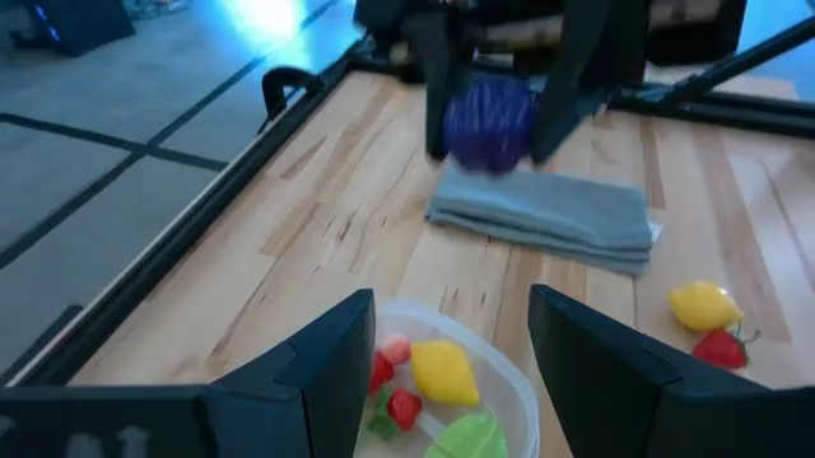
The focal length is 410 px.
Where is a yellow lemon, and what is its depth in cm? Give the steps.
Position in the image: (703, 305)
Edges: (697, 281), (713, 328)
Size in pixels = sqrt((713 - 697)^2 + (328 - 281)^2) = 50 px
Real size: about 4.1 cm
Distance = focal length * real size / size in pixels = 410 * 4.1 / 50 = 33.6 cm
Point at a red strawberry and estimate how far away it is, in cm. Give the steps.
Position in the image: (403, 402)
Edges: (389, 402), (416, 416)
Size in pixels = sqrt((416 - 389)^2 + (416 - 402)^2) = 30 px
Real size: about 2.2 cm
Distance = focal length * real size / size in pixels = 410 * 2.2 / 30 = 30.1 cm
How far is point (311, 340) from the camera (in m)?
0.074
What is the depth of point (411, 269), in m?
0.418
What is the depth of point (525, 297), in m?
0.395
